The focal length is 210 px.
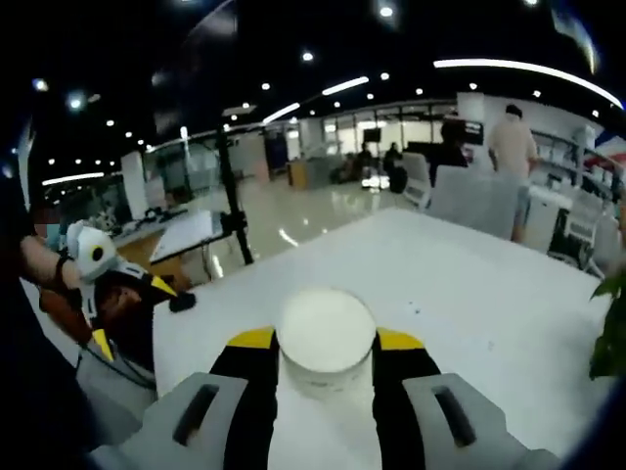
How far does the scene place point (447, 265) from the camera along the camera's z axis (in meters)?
0.566

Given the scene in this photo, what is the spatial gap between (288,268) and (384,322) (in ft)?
1.165

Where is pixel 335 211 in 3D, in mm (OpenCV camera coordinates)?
(217, -491, 3822)

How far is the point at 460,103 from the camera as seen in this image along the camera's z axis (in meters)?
3.226

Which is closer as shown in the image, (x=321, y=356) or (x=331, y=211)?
(x=321, y=356)

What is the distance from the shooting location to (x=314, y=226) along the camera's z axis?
328.8 cm

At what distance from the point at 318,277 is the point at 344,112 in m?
5.907

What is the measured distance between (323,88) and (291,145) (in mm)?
1952

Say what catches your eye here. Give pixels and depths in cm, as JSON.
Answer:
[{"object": "white paper cup", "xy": [327, 338], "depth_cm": 9.4}]

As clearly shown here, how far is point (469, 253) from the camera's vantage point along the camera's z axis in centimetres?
60.6

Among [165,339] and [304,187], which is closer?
[165,339]

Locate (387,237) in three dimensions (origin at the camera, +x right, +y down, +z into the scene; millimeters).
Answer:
(253, -4, 788)

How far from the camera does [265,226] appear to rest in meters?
3.499

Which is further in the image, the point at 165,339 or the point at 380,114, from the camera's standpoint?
the point at 380,114

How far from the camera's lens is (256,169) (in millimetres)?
5734

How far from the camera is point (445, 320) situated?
1.251 ft

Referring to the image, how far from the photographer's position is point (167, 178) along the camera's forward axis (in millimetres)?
4815

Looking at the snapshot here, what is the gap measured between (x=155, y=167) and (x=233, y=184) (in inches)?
251.08
